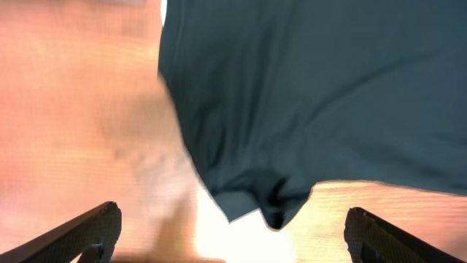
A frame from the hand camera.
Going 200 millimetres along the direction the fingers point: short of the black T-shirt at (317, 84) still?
Yep.
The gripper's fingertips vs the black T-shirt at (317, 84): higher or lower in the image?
Lower.
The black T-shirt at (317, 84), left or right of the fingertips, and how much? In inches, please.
4.8 inches right.
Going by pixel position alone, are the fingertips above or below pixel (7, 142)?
Below.
